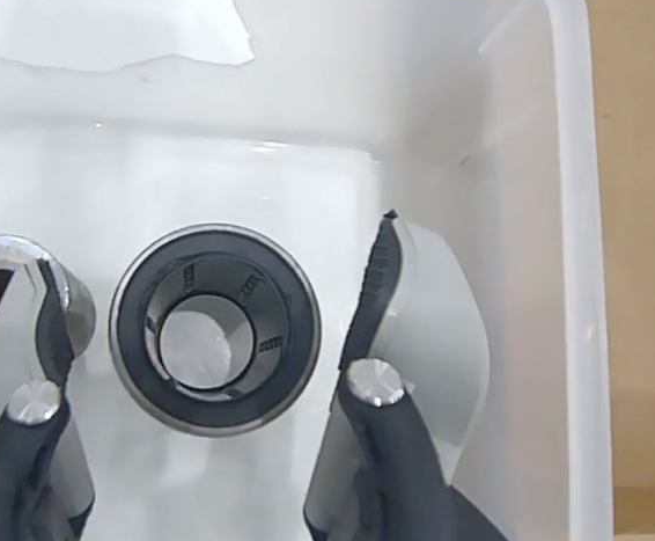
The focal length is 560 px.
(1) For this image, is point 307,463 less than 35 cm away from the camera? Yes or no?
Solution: Yes.
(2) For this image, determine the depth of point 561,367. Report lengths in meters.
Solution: Around 0.123 m.
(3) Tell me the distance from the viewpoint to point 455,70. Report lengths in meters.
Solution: Around 0.170 m.
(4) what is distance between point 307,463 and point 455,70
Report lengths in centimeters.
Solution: Around 13.9 cm.
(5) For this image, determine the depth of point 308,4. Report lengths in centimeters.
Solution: Around 14.5 cm.
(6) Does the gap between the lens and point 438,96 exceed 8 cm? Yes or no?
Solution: Yes.
